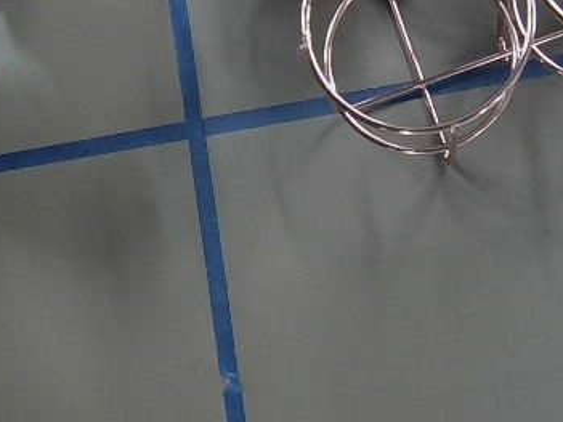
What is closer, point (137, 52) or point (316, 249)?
point (316, 249)

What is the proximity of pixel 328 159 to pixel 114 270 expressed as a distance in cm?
13.0

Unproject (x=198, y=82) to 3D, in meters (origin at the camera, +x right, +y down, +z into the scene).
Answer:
(-0.045, -0.070, 0.412)

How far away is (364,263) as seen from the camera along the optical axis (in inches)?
15.25

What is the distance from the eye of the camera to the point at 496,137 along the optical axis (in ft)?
1.236

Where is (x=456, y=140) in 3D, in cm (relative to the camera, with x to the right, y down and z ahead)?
(8.7, -3.5, 36.4)

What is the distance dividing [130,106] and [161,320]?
0.385ft

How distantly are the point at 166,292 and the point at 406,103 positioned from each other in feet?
0.535

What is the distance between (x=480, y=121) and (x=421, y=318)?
4.19 inches

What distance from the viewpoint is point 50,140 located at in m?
0.428

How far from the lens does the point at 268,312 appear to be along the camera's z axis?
39.7cm

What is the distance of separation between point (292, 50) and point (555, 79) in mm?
139

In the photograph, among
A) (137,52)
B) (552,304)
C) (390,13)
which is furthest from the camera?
(137,52)

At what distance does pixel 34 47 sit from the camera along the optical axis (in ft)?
1.420

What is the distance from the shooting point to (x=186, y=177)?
410mm

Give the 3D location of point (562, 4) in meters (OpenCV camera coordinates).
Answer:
(0.145, -0.107, 0.373)

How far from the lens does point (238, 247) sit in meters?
0.402

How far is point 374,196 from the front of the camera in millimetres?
388

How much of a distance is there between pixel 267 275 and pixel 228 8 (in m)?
0.146

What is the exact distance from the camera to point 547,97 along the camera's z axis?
1.222 feet

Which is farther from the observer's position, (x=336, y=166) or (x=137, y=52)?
(x=137, y=52)

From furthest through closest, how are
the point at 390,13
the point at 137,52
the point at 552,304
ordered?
1. the point at 137,52
2. the point at 390,13
3. the point at 552,304

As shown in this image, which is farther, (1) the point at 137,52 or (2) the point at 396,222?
(1) the point at 137,52
